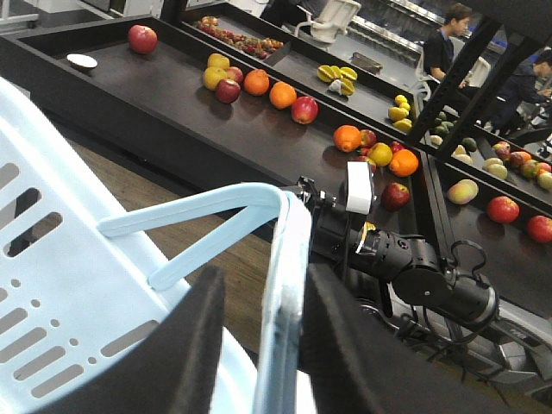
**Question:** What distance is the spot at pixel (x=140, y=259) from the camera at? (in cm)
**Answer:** about 24.3cm

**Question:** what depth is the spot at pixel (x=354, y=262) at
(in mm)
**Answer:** about 458mm

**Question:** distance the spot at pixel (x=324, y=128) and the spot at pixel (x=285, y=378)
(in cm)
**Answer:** about 110.8cm

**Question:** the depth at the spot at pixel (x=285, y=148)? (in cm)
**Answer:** about 102.9cm

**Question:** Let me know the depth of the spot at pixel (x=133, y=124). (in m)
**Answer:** about 0.843m

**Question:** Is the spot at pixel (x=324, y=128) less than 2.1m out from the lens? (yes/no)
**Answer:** yes

